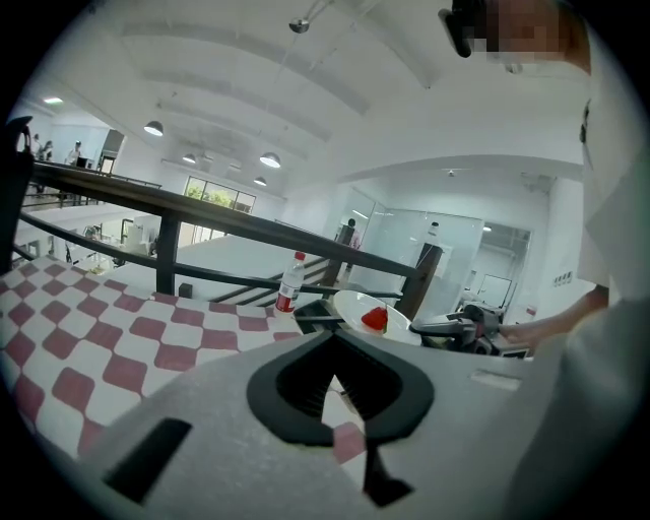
How far does point (293, 279) lie from the point of view of this shot? Answer: Around 0.47 m.
Could you estimate how far point (209, 249) is from the camera? Answer: Around 1.67 m.
Can you tell how far point (367, 198) is from the camera? Answer: Around 4.11 m.
Looking at this photo, what's the depth of point (274, 272)? Answer: Around 2.19 m.
